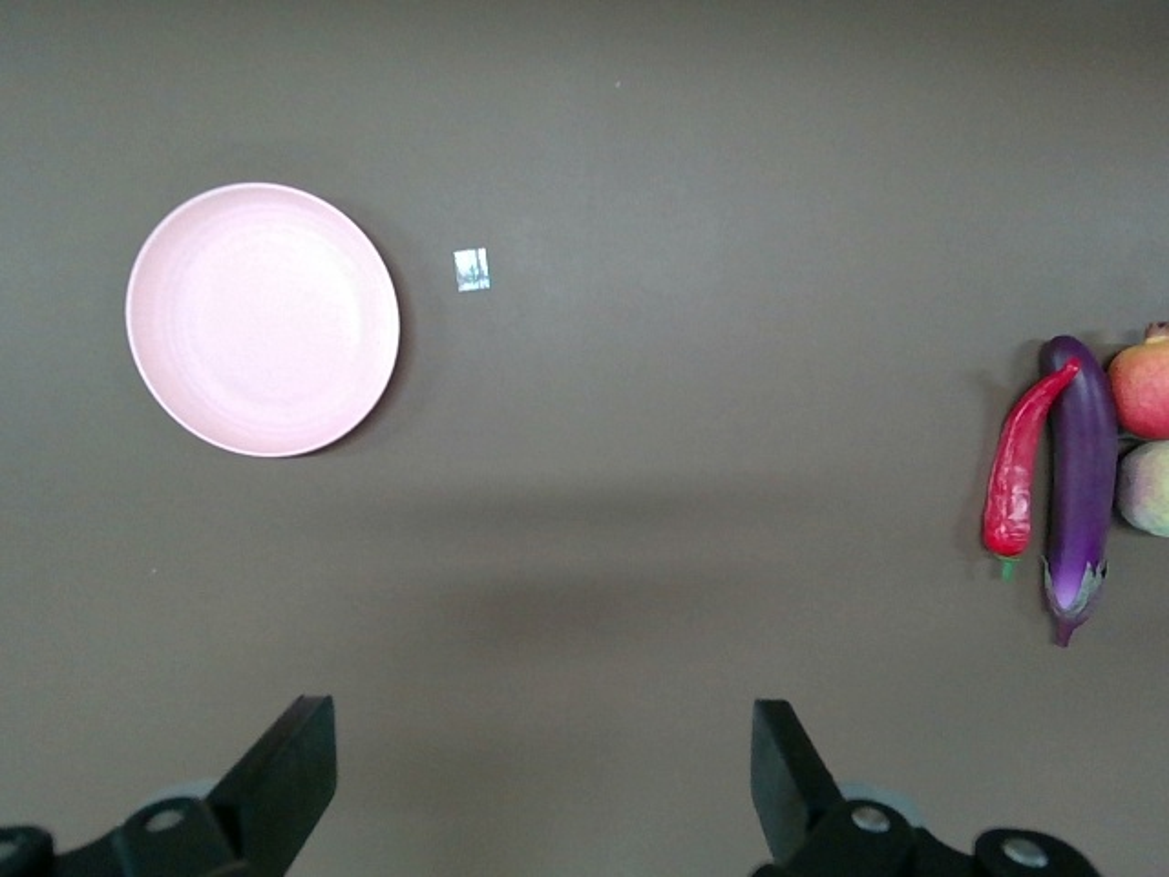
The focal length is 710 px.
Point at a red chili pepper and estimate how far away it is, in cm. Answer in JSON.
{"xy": [1009, 488], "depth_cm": 55.1}
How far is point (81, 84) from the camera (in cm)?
51.6
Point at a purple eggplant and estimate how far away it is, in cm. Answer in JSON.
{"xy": [1085, 443], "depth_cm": 53.0}
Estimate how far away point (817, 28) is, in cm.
52.2
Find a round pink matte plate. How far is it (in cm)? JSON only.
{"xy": [262, 306], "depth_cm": 53.3}
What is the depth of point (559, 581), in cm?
57.2
